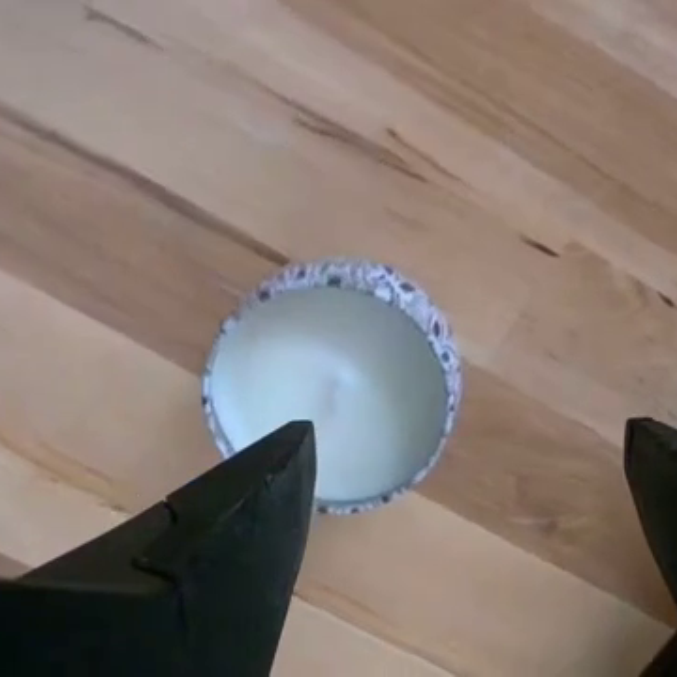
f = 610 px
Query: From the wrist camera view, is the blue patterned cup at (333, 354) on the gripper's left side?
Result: yes
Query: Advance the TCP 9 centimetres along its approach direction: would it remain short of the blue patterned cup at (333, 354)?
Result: no
